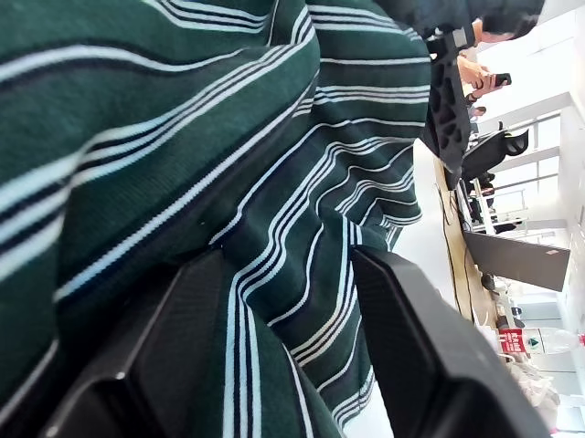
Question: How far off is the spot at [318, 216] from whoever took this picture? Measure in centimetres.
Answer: 14.1 centimetres.

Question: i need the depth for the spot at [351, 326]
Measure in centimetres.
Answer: 12.9 centimetres.

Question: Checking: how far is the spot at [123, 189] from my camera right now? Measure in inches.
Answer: 2.7 inches.

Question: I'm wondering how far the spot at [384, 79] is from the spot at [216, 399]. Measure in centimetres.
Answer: 16.5 centimetres.

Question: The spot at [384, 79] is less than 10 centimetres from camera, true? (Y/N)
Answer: N.

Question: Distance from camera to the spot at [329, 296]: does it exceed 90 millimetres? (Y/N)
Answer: Y.

